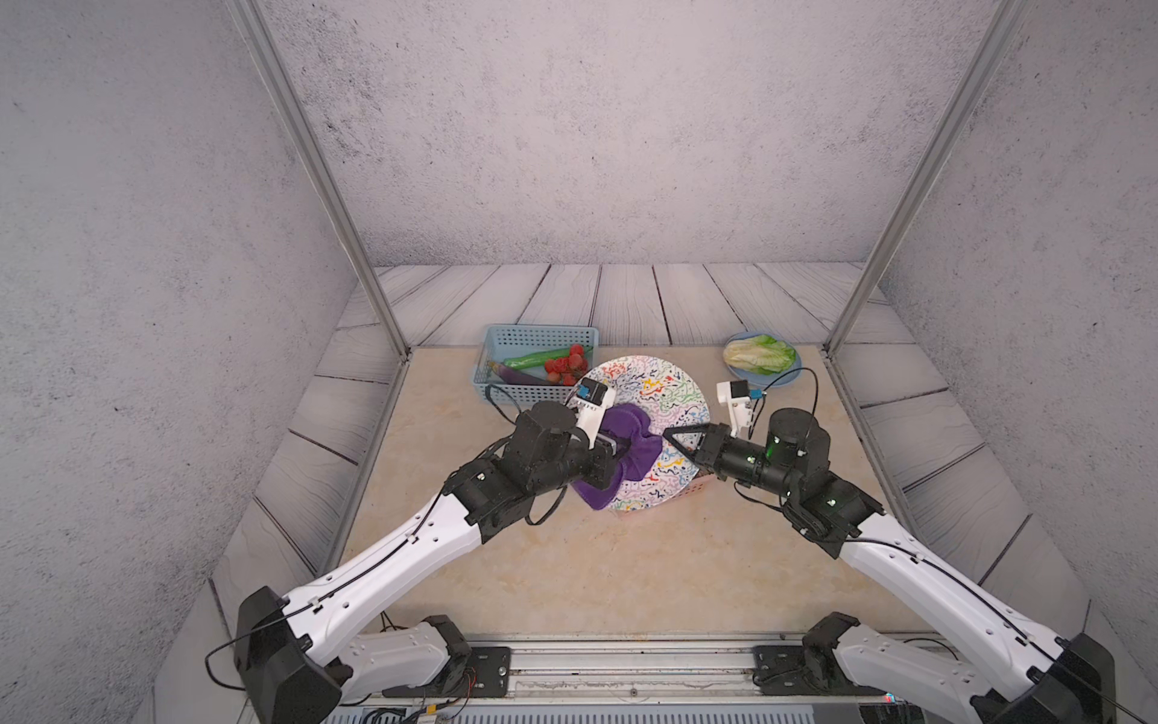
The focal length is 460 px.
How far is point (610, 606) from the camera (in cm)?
81.7
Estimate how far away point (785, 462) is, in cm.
56.4
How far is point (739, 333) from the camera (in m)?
1.231
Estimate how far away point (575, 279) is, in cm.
111.2
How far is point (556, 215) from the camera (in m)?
0.991
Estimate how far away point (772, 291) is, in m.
1.145
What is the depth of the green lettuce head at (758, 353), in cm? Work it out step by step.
Edge pixels: (724, 344), (793, 362)
Physical span ≈ 17.7 cm
Apparent span = √((793 − 724)² + (362 − 344)²) = 71 px
Depth = focal length × physical span ÷ apparent span = 460 × 17.7 ÷ 71 = 114.7 cm
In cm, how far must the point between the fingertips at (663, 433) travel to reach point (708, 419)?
7.2
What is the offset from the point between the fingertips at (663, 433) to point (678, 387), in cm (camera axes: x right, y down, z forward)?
2.8, -7.2, 2.4
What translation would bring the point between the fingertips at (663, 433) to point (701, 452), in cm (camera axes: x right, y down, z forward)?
3.9, 1.7, -8.2
